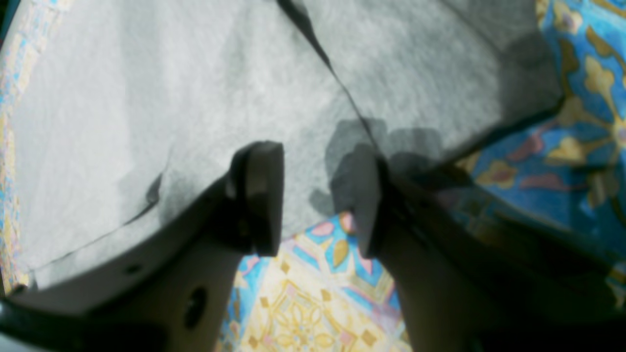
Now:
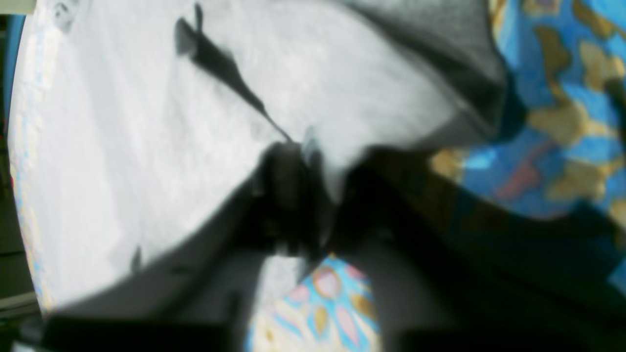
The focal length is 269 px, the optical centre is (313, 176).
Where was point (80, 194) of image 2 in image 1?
[86, 122]
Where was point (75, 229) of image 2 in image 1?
[69, 157]
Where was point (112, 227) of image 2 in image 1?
[122, 157]
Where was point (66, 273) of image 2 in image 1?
[45, 202]
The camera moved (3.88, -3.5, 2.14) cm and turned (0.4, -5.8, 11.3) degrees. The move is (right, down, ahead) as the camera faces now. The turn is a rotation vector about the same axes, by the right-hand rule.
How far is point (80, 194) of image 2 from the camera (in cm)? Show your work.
Same point in image 1: (86, 122)
Lens distortion: small
Corrected for the turn = (86, 122) rotated by (-0.4, 5.8, -11.3) degrees = (124, 167)
Shift in x = 124 − 80 = 44 px
Pixels from centre = 124 − 313 = -189 px
Depth = (focal length × move right − pixels from centre × move ahead) ÷ shift = (269 × 3.88 − (-189) × 2.14) ÷ 44 = (1043.72 − (-404.46)) ÷ 44 = 1448.18 ÷ 44 = 32.9 cm
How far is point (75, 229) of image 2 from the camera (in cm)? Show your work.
Same point in image 1: (69, 157)
Lens distortion: small
Corrected for the turn = (69, 157) rotated by (-0.4, 5.8, -11.3) degrees = (116, 202)
Shift in x = 116 − 75 = 41 px
Pixels from centre = 116 − 313 = -197 px
Depth = (focal length × move right − pixels from centre × move ahead) ÷ shift = (269 × 3.88 − (-197) × 2.14) ÷ 41 = (1043.72 − (-421.58)) ÷ 41 = 1465.3 ÷ 41 = 35.7 cm
